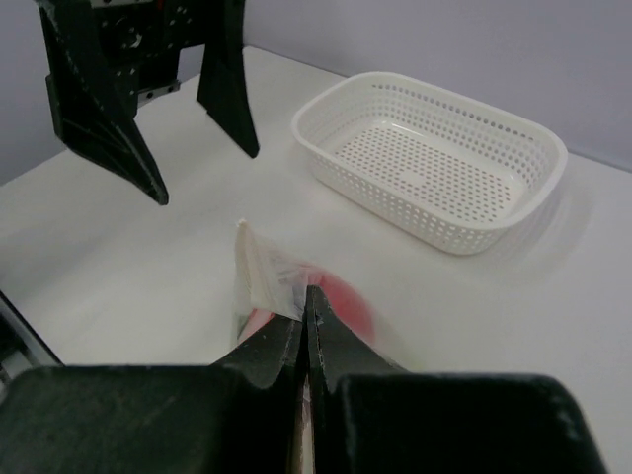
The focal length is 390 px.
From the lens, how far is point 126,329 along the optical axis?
1.525 ft

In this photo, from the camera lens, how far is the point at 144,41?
26.2 centimetres

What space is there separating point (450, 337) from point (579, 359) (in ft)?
0.436

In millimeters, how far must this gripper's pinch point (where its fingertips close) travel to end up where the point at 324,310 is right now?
36

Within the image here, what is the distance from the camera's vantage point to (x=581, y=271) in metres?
0.477

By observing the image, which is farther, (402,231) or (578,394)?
(402,231)

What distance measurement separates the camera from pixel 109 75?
225mm

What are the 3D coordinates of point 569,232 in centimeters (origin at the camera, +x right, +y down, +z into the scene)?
(34.1, -1.1, 51.5)

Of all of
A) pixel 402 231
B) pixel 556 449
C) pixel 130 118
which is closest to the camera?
pixel 556 449

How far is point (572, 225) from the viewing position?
523mm

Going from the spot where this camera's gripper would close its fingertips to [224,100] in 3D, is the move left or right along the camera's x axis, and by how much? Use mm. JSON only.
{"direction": "left", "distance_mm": 70}

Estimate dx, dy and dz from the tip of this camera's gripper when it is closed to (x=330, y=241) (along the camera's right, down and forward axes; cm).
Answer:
(2.3, -1.9, 38.3)

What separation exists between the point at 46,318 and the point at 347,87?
545 millimetres

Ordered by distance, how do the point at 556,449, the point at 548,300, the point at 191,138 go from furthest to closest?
the point at 191,138, the point at 548,300, the point at 556,449

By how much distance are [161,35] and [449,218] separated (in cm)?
32.8

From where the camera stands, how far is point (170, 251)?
0.538 meters

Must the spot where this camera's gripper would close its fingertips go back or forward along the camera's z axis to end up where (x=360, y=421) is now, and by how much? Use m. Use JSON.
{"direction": "back", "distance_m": 0.117}

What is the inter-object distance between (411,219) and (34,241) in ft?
1.788

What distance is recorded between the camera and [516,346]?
0.422m

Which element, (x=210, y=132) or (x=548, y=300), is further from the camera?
(x=210, y=132)

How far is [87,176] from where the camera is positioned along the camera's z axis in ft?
2.148

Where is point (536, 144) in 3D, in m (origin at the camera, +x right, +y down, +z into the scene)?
(0.304, -0.132, 0.527)

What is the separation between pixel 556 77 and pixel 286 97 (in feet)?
1.529

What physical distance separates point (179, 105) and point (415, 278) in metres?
0.595

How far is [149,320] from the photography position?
0.471 m

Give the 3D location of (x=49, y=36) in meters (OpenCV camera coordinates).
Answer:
(-0.141, -0.109, 0.203)
